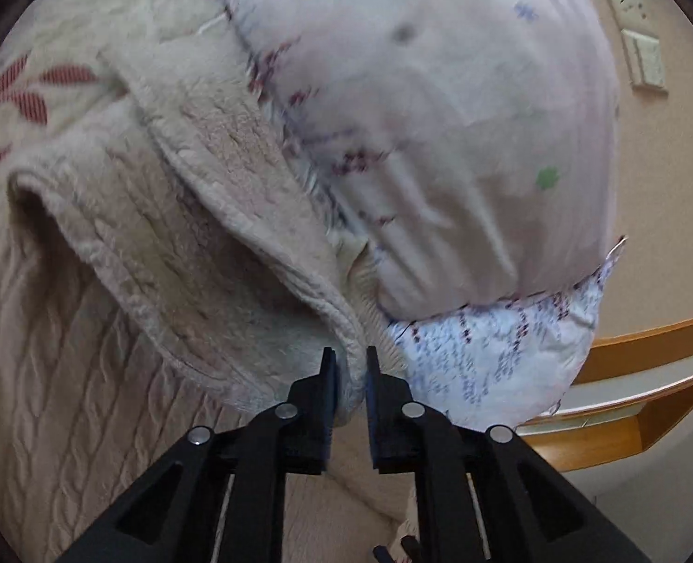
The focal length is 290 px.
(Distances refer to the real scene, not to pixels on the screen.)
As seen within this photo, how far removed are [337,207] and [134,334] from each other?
15.8 cm

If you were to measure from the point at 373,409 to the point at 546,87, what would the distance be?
207mm

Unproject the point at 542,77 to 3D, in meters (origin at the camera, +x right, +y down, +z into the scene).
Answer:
(0.124, -0.132, 0.113)

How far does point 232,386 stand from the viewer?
11.1 cm

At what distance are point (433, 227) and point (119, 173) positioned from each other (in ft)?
0.633

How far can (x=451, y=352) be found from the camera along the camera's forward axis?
1.074ft

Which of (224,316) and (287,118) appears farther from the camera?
(287,118)

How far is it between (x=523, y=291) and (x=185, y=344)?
0.308 m

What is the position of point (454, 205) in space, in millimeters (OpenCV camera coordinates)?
(74, -52, 182)

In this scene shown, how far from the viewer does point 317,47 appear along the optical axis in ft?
0.405

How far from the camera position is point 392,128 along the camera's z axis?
0.153 metres

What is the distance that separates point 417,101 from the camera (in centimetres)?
13.7

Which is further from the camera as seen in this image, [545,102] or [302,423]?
[545,102]

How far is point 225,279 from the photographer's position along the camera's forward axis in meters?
0.121

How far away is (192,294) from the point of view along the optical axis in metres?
0.107

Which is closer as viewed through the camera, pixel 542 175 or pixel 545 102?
pixel 545 102

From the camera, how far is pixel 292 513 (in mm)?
144

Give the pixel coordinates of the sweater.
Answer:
[177,271]
